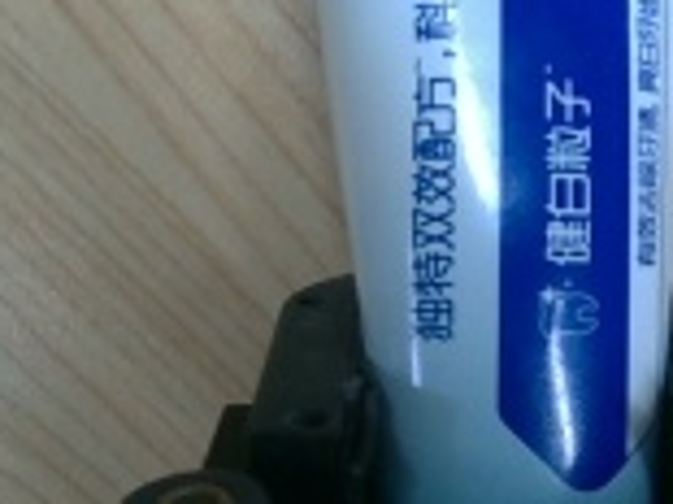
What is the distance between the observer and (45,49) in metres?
0.121

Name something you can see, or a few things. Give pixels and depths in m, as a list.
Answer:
- tube (501,210): 0.073 m

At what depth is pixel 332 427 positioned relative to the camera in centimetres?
7.1

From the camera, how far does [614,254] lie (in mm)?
73

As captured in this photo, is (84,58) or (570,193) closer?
(570,193)

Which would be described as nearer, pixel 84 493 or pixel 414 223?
pixel 414 223

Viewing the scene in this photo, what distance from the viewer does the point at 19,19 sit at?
0.121 metres

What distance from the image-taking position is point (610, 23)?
72mm

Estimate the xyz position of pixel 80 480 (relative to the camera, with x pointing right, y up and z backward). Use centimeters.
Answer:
(-3.2, -2.9, -12.0)

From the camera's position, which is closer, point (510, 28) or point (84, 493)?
point (510, 28)

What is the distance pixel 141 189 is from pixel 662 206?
0.067 meters

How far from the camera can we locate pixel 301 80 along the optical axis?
0.383 ft

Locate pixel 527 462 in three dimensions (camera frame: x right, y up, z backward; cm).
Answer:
(1.5, -1.7, -7.3)

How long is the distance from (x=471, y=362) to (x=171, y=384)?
0.180 ft

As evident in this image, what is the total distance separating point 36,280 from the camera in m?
0.121

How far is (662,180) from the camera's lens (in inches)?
2.92

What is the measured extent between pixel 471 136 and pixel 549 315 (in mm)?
15
